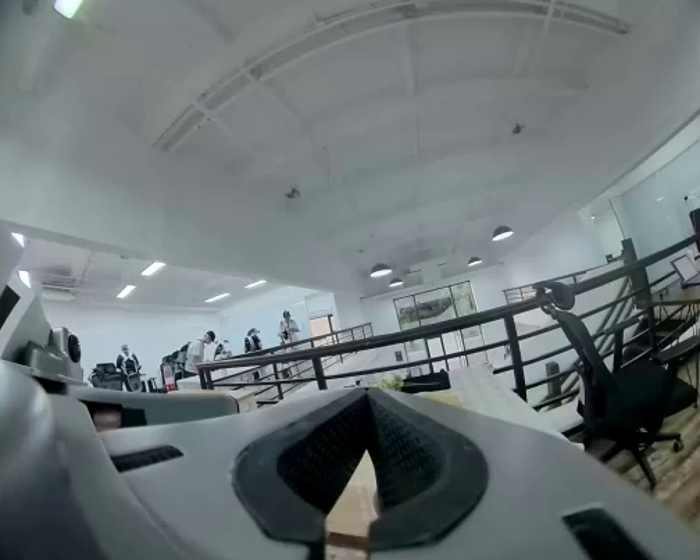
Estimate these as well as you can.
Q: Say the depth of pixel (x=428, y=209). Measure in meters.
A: 5.13 meters
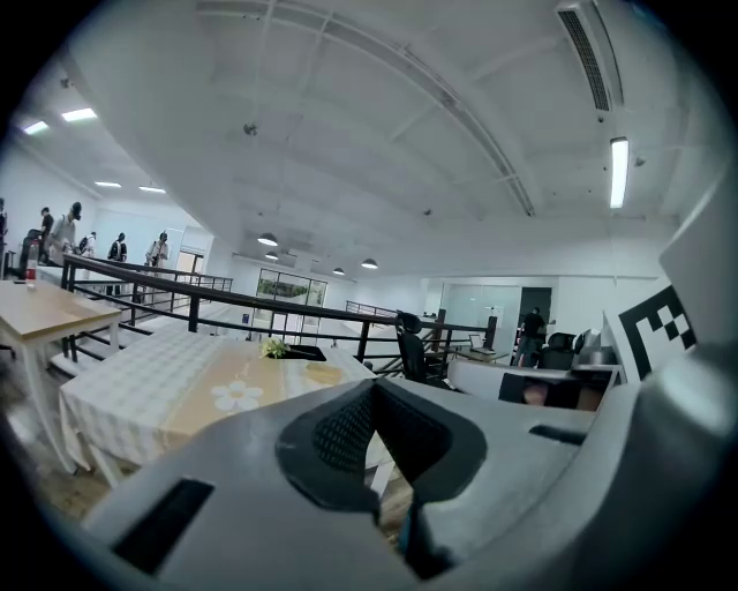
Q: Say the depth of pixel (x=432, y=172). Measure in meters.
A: 2.86 meters
